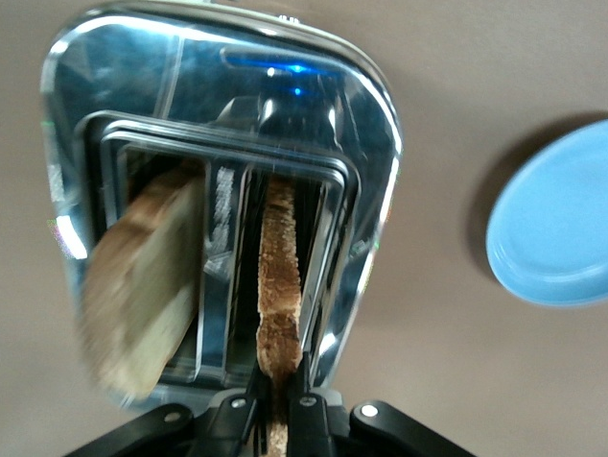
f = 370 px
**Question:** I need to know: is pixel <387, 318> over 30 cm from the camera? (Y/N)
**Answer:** Y

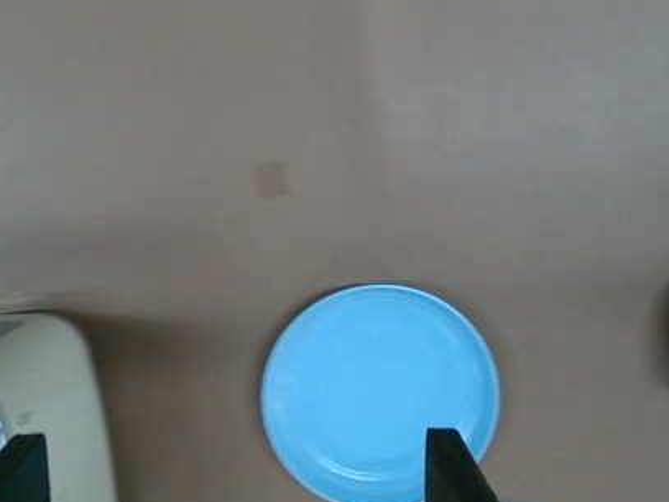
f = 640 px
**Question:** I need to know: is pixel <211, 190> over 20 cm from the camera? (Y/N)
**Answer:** Y

